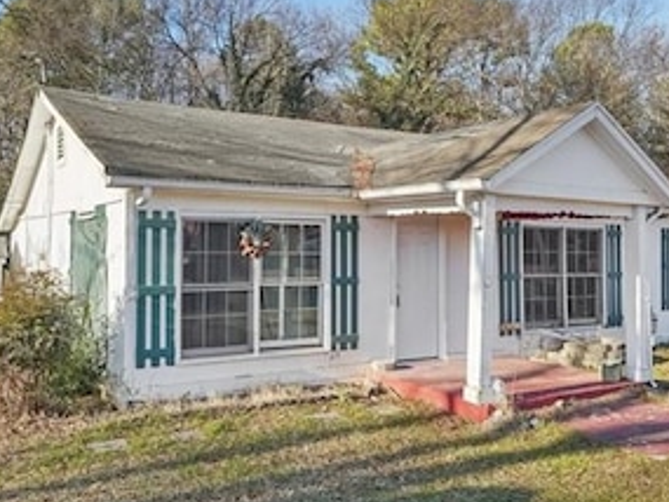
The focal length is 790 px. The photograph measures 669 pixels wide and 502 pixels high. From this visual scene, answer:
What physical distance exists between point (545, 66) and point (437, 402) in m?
22.7

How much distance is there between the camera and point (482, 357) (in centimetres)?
872

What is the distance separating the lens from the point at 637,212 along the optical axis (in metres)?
10.3

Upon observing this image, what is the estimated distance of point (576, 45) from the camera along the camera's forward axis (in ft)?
94.4

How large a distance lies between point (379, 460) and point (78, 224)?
18.4 feet

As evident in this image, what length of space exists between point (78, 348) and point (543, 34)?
2455 centimetres

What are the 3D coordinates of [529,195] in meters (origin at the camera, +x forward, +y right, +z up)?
(8.99, 2.28, 0.65)

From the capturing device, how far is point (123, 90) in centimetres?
2889

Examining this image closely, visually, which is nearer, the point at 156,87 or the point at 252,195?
the point at 252,195

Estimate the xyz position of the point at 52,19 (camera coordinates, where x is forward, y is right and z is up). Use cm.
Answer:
(2591, -915, 758)

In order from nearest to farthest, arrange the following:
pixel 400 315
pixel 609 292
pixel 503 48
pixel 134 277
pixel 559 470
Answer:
1. pixel 559 470
2. pixel 134 277
3. pixel 400 315
4. pixel 609 292
5. pixel 503 48

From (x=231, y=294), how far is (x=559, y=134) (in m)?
4.43

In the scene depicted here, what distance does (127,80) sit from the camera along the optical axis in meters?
28.9

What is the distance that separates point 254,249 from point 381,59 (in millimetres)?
21374

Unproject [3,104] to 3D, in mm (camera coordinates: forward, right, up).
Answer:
(26210, -10766, 4838)

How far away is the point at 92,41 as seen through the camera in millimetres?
27703

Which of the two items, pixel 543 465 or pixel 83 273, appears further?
pixel 83 273

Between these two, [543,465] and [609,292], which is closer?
[543,465]

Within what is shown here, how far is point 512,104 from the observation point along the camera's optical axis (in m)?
28.8

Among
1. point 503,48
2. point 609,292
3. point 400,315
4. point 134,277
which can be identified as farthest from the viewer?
point 503,48

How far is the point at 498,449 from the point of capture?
761cm

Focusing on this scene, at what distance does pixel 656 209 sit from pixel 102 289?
289 inches

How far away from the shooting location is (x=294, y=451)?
24.9 feet
